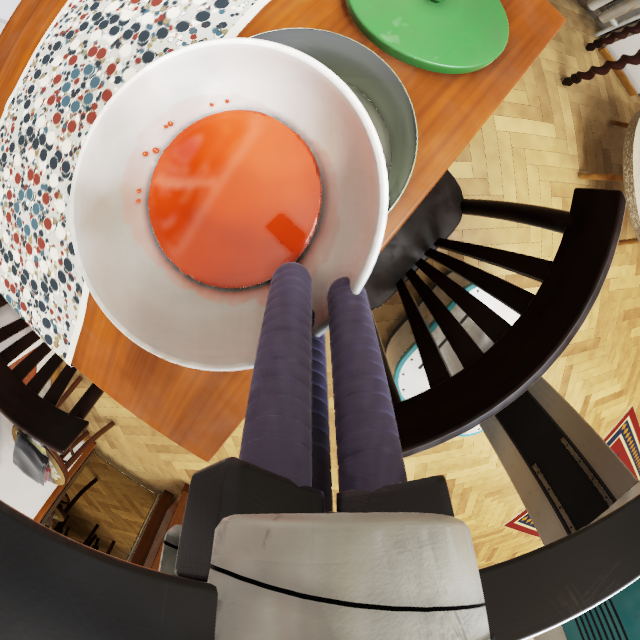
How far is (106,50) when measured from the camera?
0.637 ft

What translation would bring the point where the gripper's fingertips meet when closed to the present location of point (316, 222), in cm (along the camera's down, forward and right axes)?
(-3.7, 1.4, 0.1)

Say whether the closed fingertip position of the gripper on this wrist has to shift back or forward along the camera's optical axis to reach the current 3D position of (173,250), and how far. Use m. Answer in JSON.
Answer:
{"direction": "forward", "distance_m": 0.019}

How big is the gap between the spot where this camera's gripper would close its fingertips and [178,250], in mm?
84

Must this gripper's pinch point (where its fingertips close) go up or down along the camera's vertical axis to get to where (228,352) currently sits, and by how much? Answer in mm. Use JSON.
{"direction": "down", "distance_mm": 28}

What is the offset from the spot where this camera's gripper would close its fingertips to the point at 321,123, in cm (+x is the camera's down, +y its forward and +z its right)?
(-7.9, -1.6, 0.3)

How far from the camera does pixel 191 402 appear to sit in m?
0.35

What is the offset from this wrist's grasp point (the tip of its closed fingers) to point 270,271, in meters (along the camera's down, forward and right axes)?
(-0.013, 0.024, -0.024)

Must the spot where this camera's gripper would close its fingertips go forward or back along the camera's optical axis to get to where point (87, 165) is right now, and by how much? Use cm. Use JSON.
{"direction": "back", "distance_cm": 3.2}

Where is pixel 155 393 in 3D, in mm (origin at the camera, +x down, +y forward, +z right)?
(93, 348, -209)

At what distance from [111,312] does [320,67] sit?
0.14 meters

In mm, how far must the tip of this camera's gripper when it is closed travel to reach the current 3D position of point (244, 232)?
53

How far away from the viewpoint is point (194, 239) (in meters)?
0.16

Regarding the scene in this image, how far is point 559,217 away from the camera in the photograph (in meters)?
0.30

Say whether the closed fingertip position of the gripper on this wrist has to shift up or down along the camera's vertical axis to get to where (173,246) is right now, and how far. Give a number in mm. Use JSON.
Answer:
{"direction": "up", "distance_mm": 29}

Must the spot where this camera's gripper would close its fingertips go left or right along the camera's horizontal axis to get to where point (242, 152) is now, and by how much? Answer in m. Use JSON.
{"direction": "left", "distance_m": 0.038}

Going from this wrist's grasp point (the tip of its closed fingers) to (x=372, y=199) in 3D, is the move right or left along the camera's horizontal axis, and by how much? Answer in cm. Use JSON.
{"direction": "right", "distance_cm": 2.3}

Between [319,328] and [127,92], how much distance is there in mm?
143

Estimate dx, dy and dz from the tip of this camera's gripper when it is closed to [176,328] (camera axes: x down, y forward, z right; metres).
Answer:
(0.017, 0.009, -0.072)

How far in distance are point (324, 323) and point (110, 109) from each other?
143mm
